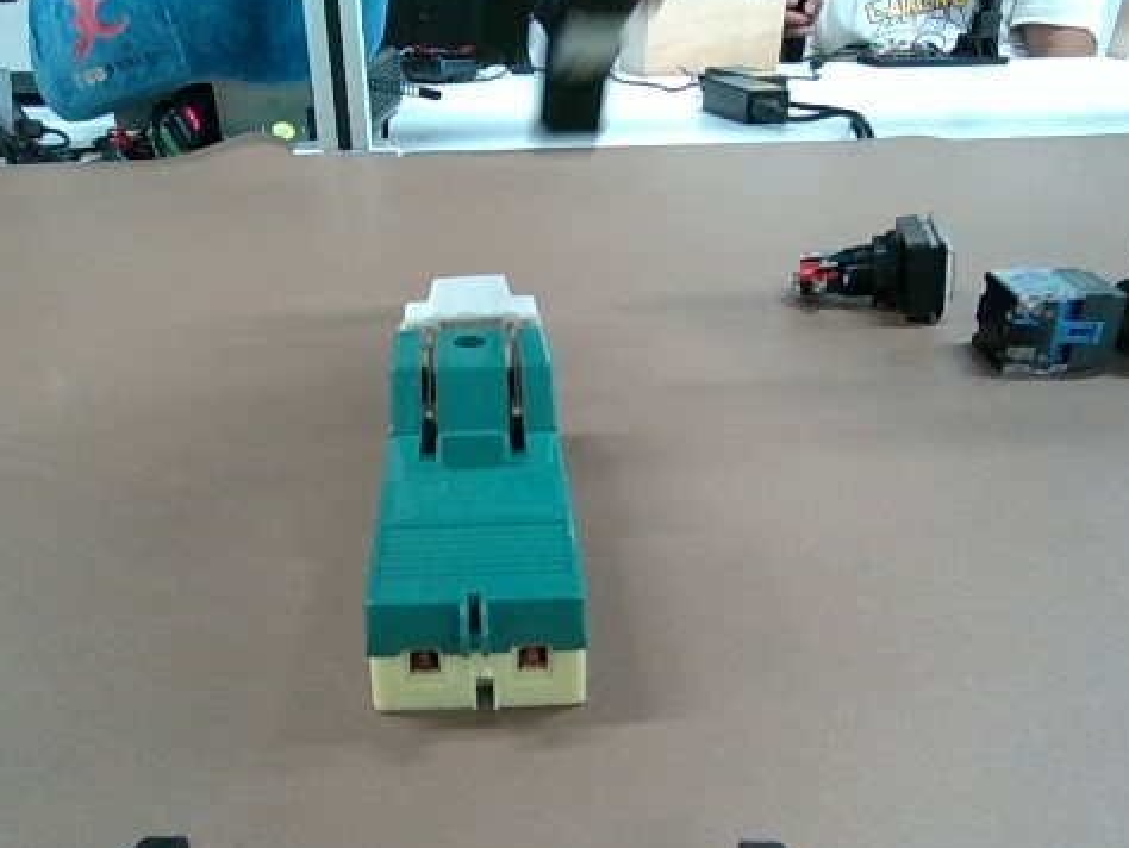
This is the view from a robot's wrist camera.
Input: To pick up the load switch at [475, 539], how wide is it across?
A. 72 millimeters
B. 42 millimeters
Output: B
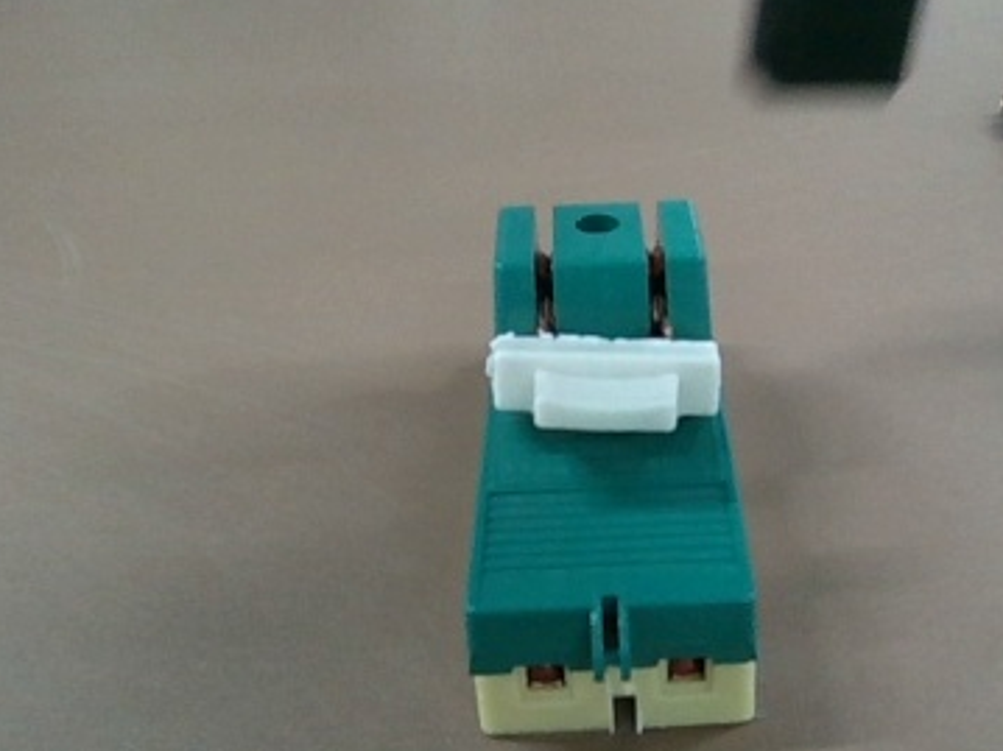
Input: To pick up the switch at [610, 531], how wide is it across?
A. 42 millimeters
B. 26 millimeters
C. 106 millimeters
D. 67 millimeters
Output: A
